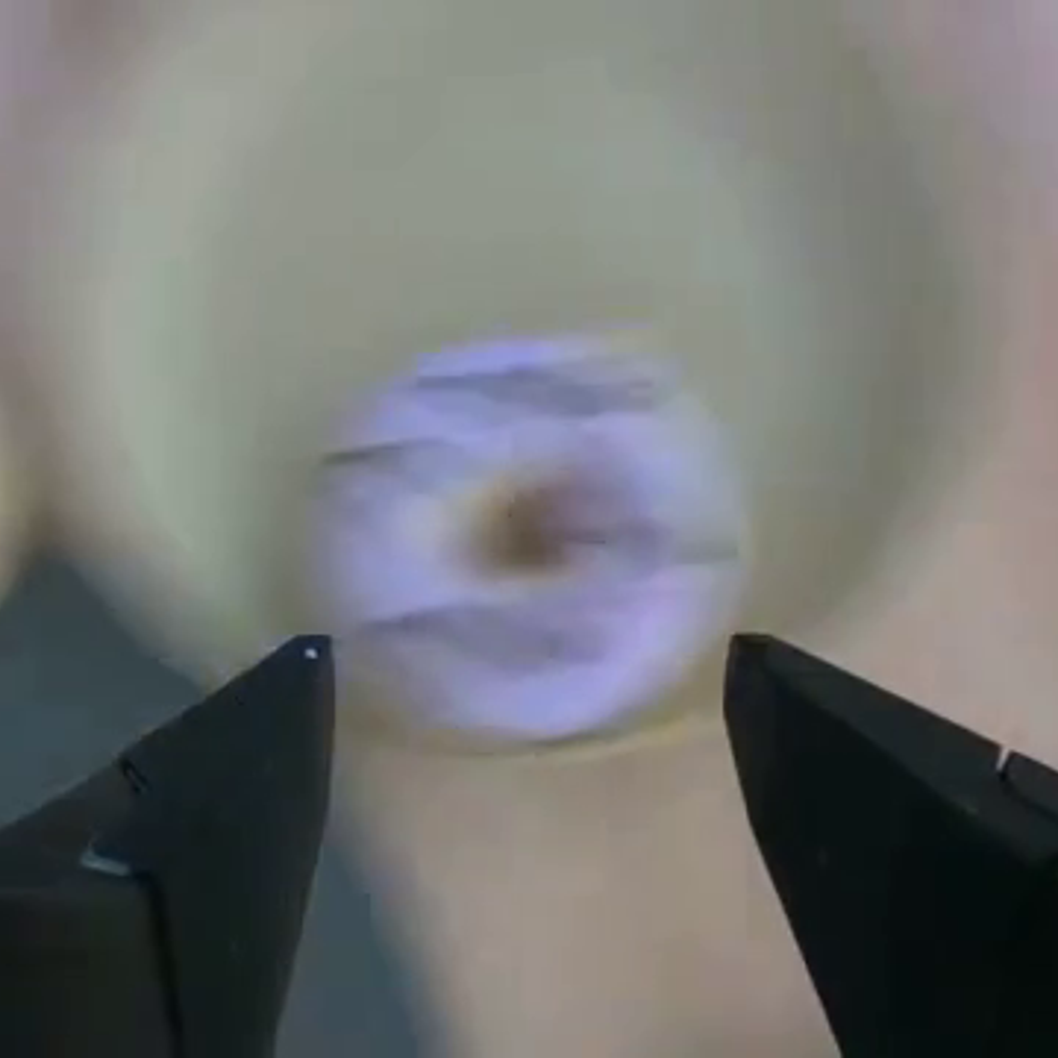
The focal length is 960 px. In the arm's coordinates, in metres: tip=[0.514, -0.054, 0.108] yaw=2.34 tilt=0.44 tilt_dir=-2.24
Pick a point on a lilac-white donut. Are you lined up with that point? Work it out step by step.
Lilac-white donut: pixel (524, 545)
Where the gripper would land: (538, 646)
Offset right in the image ~ -0.003 m
Offset up in the image ~ 0.020 m
Image right, in the arm's axes = (cos(yaw), sin(yaw)) = (cos(2.34), sin(2.34)) = (-0.696, 0.718)
Image up, in the arm's axes = (-sin(yaw), cos(yaw)) = (-0.718, -0.696)
Move = offset right * image right + offset up * image up = -0.003 * (-0.696, 0.718) + 0.020 * (-0.718, -0.696) = (-0.012, -0.016) m
New position = tip + move = (0.514, -0.054) + (-0.012, -0.016) = (0.502, -0.070) m
Length of the move = sqrt((-0.012)**2 + (-0.016)**2) = 0.02000 m
Lined up (within 0.02 m)? 0.02000 >= 0.02, so no
